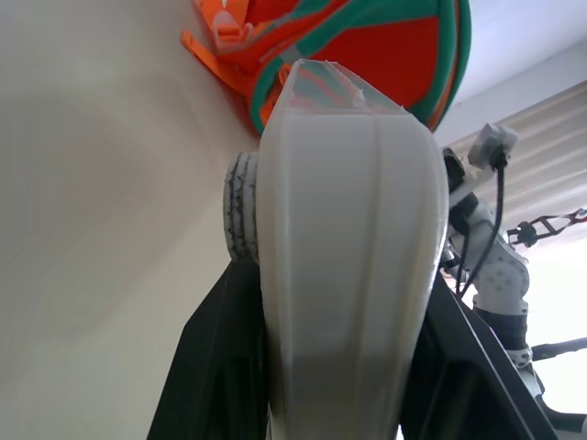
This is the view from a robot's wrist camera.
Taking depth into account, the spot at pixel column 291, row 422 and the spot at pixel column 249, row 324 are 0.020m apart.
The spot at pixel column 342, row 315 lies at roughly 0.055m from the camera.
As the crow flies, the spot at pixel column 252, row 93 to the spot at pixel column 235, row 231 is 0.276m.
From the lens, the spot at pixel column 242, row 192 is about 0.065m away.
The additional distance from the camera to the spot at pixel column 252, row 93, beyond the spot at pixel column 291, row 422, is 0.252m.
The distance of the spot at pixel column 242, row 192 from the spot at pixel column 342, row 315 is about 0.028m.
